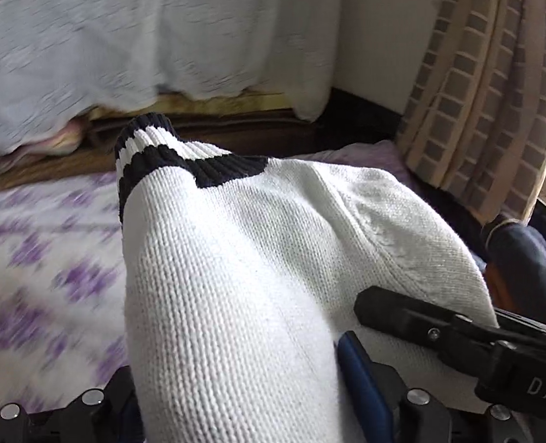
A string stretched from pixel (78, 49) to pixel (138, 309) would measure 45.1 cm.
Seen from the camera, pixel (138, 309) lies at a depth of 7.8 cm.
Along the camera's viewing axis, pixel (132, 72) is 38.8 cm out.
The distance between the camera and pixel (246, 410) comes out to 6.1 cm.
